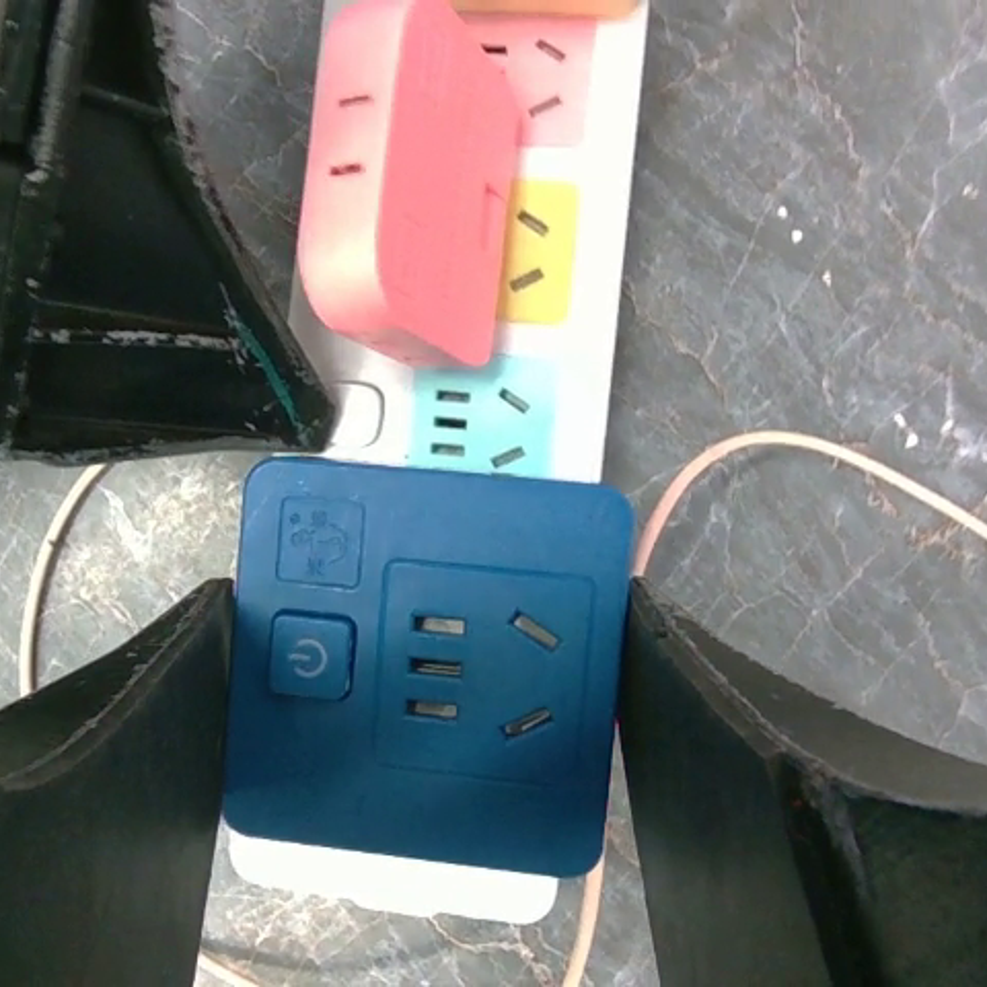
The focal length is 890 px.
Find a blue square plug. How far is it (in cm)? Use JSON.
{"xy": [430, 595], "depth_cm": 13.1}
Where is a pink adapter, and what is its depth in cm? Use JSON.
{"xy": [412, 155], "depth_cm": 16.3}
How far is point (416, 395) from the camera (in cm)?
20.9
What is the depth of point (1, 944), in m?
0.066
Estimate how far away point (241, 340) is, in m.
0.180
